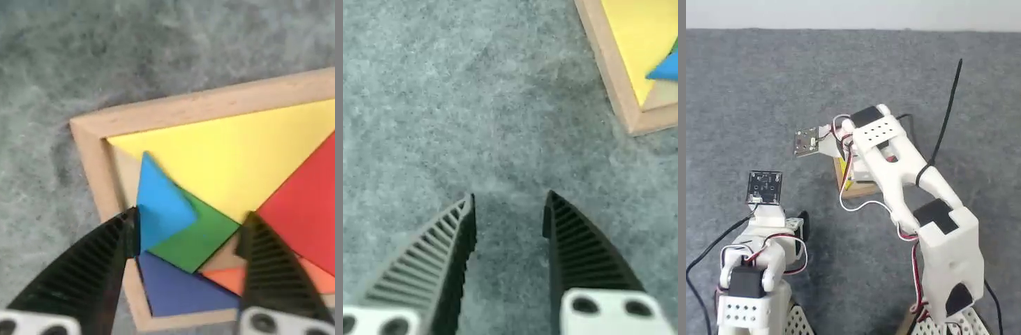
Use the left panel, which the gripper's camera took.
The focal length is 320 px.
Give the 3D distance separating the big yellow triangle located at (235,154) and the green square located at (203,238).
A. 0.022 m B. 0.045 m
B.
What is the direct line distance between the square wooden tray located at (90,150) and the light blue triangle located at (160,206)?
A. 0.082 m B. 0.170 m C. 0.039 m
C.
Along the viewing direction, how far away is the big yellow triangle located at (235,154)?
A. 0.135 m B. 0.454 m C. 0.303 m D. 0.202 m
A.
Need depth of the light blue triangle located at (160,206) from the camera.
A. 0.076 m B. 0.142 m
B.
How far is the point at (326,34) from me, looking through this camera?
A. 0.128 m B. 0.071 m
A.
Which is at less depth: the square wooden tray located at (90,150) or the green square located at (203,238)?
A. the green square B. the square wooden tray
B.
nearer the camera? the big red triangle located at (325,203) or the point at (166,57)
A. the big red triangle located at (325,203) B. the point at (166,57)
B.
